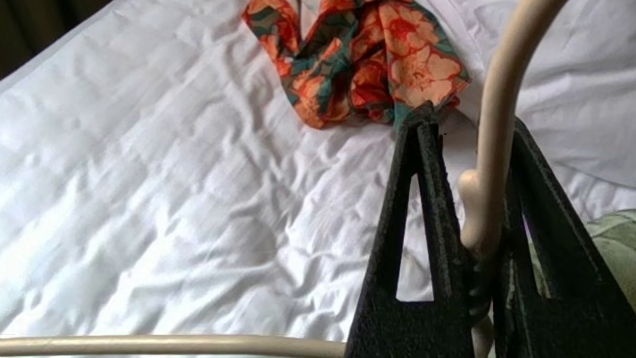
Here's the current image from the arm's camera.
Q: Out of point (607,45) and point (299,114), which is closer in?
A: point (607,45)
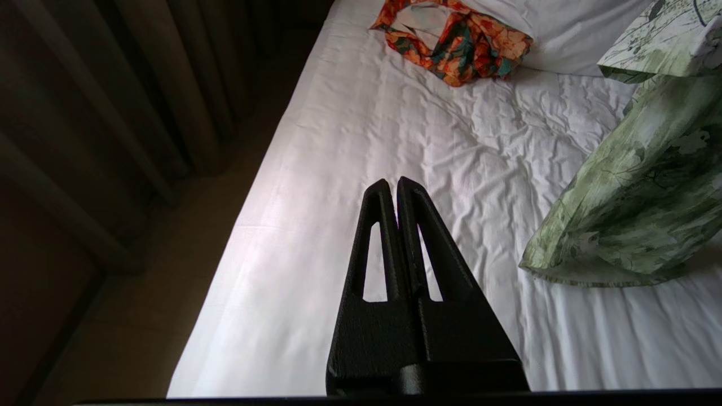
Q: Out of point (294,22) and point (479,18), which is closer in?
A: point (479,18)
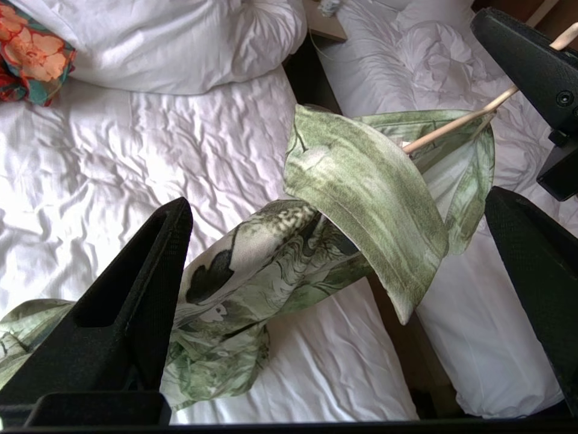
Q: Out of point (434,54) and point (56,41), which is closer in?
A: point (56,41)
